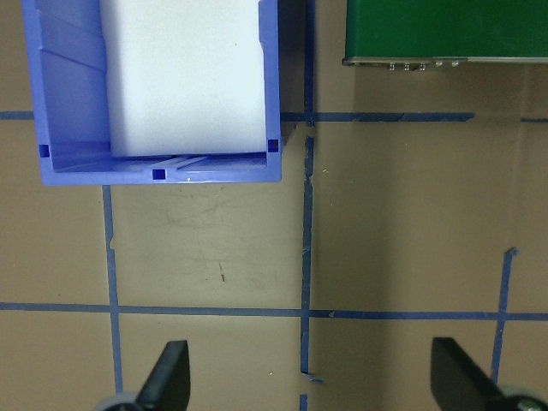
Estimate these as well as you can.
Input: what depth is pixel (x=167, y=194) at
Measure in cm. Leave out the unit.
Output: 47.6
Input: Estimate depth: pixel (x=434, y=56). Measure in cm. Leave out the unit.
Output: 37.2
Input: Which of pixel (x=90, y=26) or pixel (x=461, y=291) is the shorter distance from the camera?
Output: pixel (x=90, y=26)
